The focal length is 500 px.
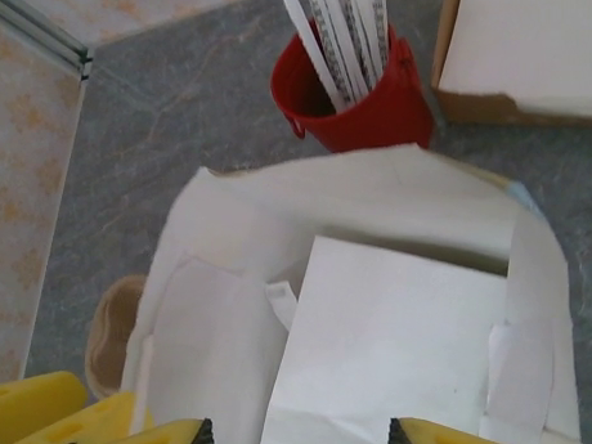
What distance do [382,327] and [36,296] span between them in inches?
22.36

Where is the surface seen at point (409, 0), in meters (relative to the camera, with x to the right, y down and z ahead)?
(0.110, -0.213, 0.496)

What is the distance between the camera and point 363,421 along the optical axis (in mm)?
250

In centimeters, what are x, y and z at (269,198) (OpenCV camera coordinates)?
(-1.1, -0.9, 20.9)

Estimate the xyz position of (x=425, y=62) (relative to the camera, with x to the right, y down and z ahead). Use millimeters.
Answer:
(118, -145, 468)

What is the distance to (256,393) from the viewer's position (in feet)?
0.813

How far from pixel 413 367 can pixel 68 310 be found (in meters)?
0.490

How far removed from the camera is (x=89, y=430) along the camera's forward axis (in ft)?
0.457

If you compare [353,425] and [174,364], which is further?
[353,425]

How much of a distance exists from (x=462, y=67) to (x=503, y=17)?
50mm

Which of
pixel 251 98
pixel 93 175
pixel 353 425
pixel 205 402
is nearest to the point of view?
pixel 205 402

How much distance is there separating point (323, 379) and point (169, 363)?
0.087m

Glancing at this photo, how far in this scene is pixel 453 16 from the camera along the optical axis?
1.360ft

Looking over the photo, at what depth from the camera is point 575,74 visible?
355 mm

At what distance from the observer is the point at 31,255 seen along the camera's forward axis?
2.355 feet

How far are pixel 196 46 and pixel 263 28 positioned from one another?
9.8 cm

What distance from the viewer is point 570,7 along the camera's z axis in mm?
372

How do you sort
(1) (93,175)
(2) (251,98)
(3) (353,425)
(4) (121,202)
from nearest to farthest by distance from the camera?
1. (3) (353,425)
2. (2) (251,98)
3. (4) (121,202)
4. (1) (93,175)

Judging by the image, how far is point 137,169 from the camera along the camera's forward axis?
24.32 inches

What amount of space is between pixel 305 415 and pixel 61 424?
0.449 feet

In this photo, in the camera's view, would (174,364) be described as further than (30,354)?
No

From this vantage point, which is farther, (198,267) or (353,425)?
(353,425)

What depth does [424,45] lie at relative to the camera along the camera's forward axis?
0.473 m
